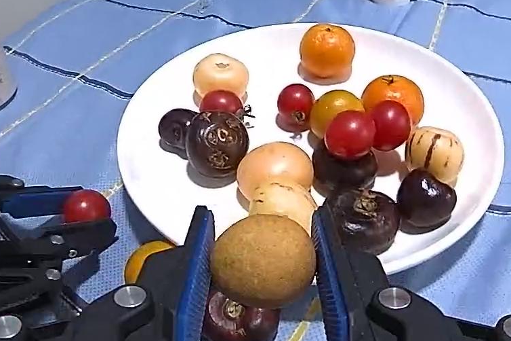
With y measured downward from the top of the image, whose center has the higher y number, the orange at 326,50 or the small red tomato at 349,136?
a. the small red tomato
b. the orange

a

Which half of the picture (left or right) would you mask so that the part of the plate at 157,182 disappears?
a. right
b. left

b

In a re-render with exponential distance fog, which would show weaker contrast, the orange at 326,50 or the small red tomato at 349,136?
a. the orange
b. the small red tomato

a

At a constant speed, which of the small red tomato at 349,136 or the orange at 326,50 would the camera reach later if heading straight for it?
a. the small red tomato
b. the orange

b

